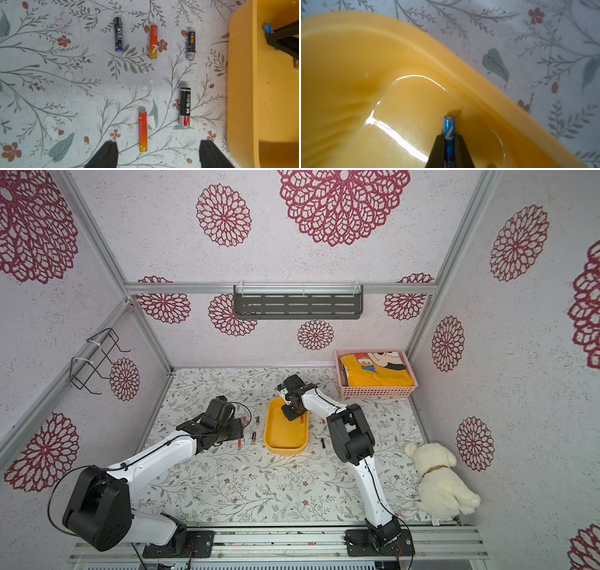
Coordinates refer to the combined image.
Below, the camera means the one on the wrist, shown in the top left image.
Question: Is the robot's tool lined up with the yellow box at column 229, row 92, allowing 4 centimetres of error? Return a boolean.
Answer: false

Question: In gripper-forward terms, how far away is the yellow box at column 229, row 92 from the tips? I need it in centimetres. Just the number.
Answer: 10.9

